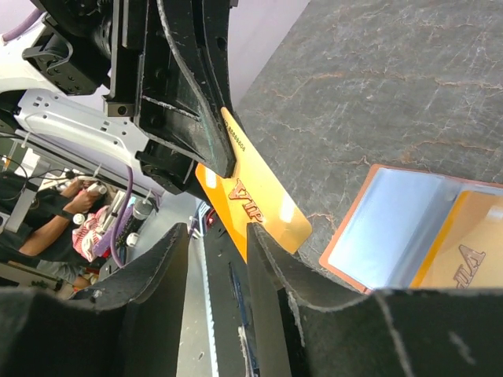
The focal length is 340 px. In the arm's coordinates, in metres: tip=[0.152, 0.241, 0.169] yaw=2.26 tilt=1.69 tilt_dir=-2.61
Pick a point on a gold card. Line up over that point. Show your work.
Gold card: pixel (250, 199)
Going straight down, the gripper lands at: (426, 334)
Gap right in the image ≈ 0.004 m
Gap up in the image ≈ 0.027 m
Image right, in the arm's axes = (cos(yaw), sin(yaw)) = (cos(2.26), sin(2.26)) = (-0.636, 0.772)
Image up, in the arm's axes = (-sin(yaw), cos(yaw)) = (-0.772, -0.636)
Move = gap right · image right + gap up · image up = 0.004 · (-0.636, 0.772) + 0.027 · (-0.772, -0.636) = (-0.023, -0.014) m
Goal = tip + move = (0.152, 0.241) + (-0.023, -0.014) = (0.129, 0.227) m
Distance to move = √((-0.023)² + (-0.014)²) = 0.027 m
Lined up already (within 0.02 m)? 0.027 ≥ 0.02, so no
